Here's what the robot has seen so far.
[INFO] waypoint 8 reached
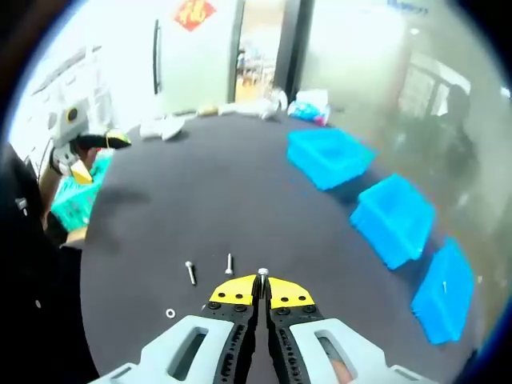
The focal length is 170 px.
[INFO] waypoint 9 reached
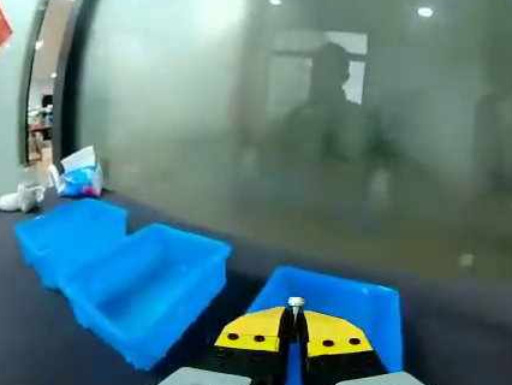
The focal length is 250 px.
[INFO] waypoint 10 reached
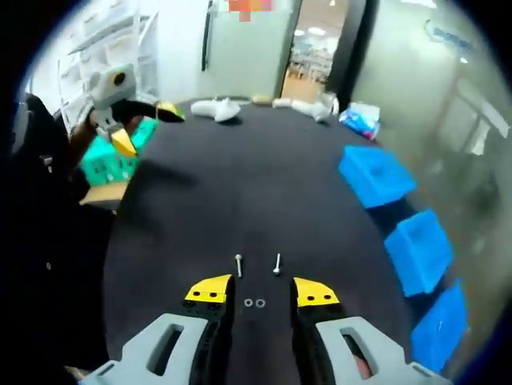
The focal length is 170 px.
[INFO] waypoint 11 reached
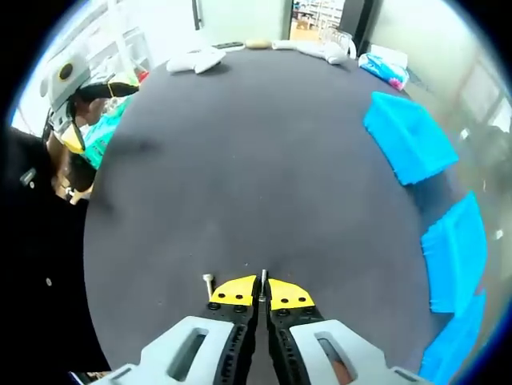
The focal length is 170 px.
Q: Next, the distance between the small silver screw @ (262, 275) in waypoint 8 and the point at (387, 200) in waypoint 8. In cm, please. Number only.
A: 29.3
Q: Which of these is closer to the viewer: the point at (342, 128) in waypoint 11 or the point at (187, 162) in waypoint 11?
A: point at (187, 162) in waypoint 11
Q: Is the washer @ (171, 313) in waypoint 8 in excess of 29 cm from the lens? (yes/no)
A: No.
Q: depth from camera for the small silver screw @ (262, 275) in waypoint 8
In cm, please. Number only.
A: 11.5
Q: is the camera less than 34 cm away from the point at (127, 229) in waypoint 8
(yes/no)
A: Yes.
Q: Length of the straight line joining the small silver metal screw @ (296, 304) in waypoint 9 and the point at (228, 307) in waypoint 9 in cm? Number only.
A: 16.3
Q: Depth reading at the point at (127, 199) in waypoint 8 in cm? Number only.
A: 21.5
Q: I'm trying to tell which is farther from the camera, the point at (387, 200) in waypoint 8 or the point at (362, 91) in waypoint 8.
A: point at (362, 91) in waypoint 8
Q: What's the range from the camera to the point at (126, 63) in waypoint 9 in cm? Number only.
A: 49.0
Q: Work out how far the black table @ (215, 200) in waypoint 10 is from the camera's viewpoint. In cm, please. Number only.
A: 23.0
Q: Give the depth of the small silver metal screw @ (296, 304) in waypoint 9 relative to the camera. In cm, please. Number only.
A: 11.6
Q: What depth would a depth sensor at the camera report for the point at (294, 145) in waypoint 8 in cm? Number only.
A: 30.1
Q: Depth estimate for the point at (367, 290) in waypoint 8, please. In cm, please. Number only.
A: 15.6
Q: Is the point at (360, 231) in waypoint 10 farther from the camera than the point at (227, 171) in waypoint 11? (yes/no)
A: Yes.
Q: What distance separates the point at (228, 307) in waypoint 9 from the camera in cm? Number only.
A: 25.5
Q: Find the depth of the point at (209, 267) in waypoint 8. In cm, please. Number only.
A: 16.8
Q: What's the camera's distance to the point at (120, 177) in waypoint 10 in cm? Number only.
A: 107.2
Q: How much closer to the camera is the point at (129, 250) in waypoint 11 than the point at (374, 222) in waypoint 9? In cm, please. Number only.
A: 21.5
